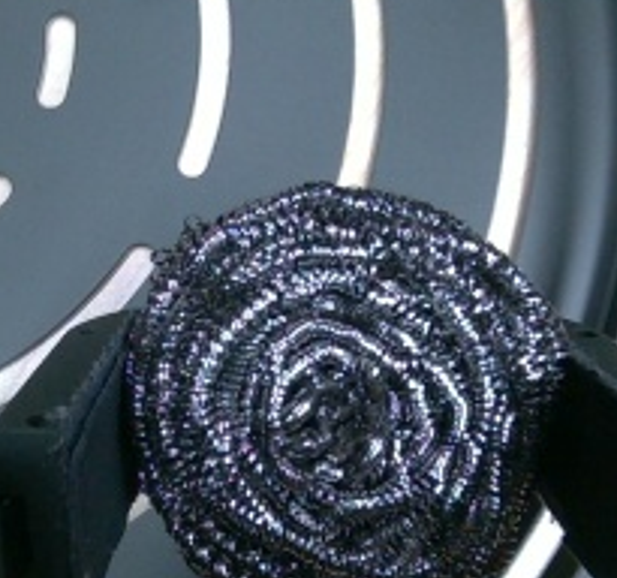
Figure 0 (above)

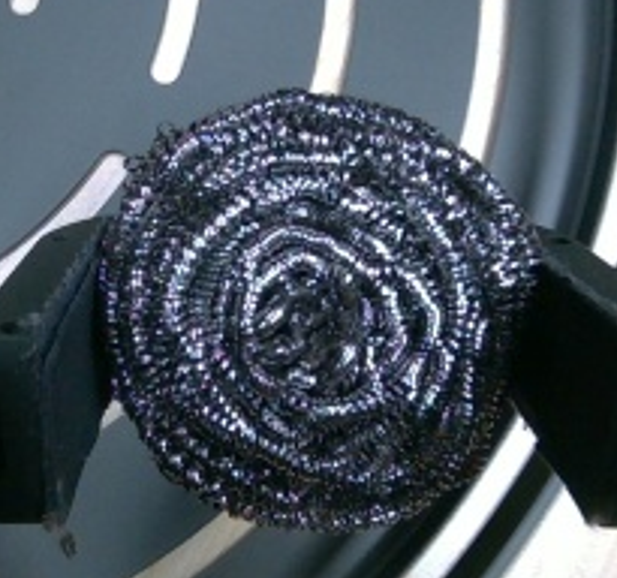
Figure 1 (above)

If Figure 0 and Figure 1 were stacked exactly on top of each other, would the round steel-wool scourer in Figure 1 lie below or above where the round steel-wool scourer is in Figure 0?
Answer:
above
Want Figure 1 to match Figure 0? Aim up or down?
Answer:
up
